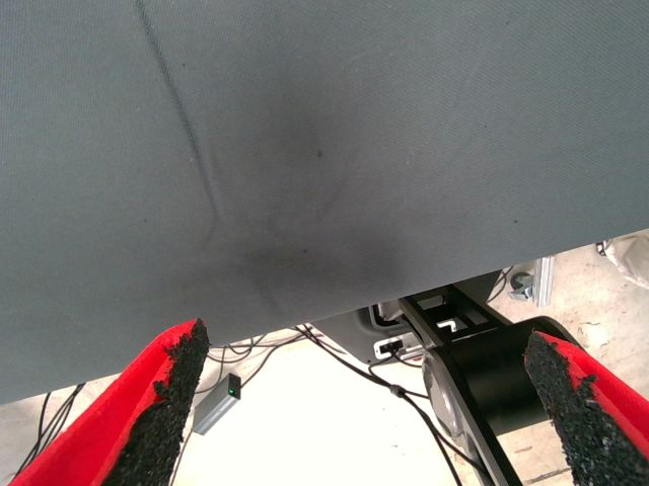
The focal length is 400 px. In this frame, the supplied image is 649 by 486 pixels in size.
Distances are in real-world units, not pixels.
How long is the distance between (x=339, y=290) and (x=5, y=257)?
0.446 ft

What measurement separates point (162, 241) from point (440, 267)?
0.124 m

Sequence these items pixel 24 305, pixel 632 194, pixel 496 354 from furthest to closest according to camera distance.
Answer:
1. pixel 496 354
2. pixel 632 194
3. pixel 24 305

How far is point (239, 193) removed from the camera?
15.7 cm

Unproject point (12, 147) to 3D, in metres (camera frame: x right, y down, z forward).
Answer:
(-0.111, -0.035, 0.136)

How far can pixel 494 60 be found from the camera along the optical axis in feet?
0.488

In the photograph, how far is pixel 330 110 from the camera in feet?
0.484

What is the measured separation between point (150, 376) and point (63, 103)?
109mm

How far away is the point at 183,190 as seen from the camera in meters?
0.152

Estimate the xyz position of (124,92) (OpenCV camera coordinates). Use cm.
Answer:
(-7.1, -5.3, 13.3)

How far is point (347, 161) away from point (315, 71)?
0.036 meters

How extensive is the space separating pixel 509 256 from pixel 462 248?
2.6cm

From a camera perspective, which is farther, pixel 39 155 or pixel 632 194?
pixel 632 194

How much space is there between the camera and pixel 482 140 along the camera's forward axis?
163mm

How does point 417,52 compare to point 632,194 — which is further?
point 632,194

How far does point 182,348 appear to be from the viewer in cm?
8.2

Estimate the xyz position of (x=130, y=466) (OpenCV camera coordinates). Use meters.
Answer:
(-0.033, 0.036, 0.064)

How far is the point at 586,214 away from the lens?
7.36 inches

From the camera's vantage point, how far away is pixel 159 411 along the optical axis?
7.2cm

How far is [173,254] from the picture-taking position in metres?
0.164

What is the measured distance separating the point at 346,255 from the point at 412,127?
0.061m

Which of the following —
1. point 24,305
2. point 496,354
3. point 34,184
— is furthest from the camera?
point 496,354

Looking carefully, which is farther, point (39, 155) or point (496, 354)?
point (496, 354)
